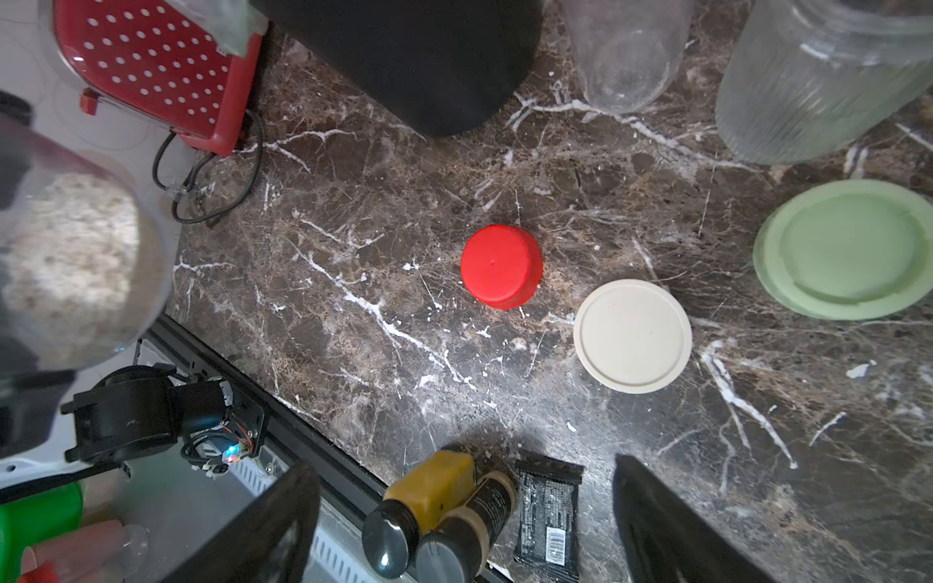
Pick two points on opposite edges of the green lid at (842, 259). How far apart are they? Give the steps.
Actual size: about 8.0 cm
Edges: (842, 180), (842, 320)
Size in pixels = 320 - 180 = 140 px
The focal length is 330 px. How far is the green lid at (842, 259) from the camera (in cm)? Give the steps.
Distance = focal length * actual size / size in pixels = 330 * 8.0 / 140 = 18.9 cm
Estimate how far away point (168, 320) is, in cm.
57.7
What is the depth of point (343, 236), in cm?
40.3
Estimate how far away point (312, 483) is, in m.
0.093
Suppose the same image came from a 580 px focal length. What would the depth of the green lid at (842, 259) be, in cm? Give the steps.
Distance = focal length * actual size / size in pixels = 580 * 8.0 / 140 = 33.1 cm
